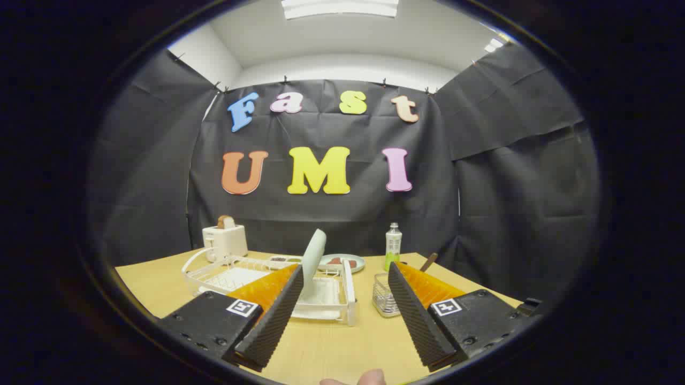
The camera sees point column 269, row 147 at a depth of 94.1 cm.
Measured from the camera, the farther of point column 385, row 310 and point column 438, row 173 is point column 438, row 173.
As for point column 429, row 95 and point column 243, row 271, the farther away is point column 429, row 95.
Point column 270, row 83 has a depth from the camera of 97.6 cm.
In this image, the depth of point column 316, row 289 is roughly 40.2 cm.
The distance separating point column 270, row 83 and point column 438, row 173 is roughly 148.5 cm.
